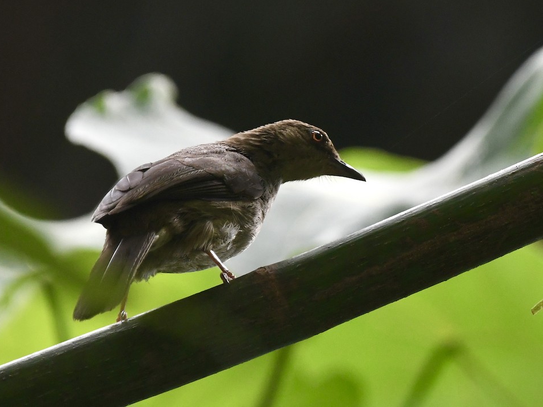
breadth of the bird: 63mm
